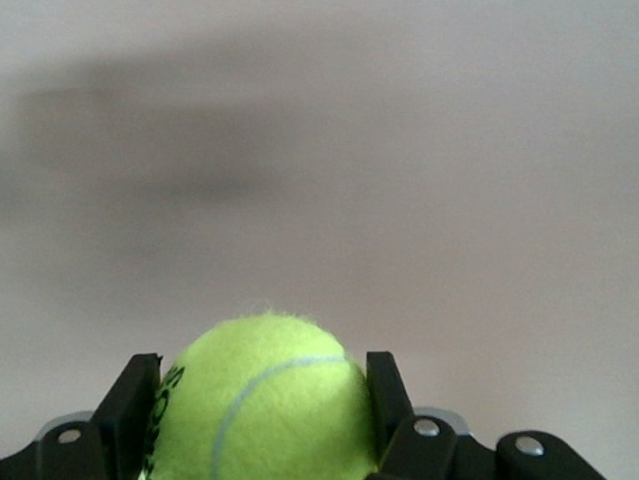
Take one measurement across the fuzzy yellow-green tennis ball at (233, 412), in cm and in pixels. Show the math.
True size: about 5.3 cm
Opposite edges: (154, 412), (370, 412)
Size in the image = 370 - 154 = 216 px
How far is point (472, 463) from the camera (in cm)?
10.7
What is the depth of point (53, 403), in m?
0.564
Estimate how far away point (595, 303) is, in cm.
45.4
